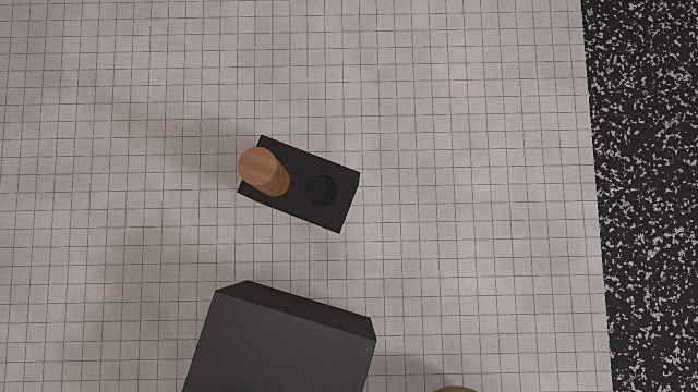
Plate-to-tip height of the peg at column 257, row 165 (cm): 5.2 centimetres
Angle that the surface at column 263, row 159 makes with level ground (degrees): 0°
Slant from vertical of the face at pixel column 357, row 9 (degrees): 90°
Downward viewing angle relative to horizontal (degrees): 83°
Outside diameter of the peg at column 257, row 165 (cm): 2.0 centimetres
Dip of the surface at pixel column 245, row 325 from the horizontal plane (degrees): 0°
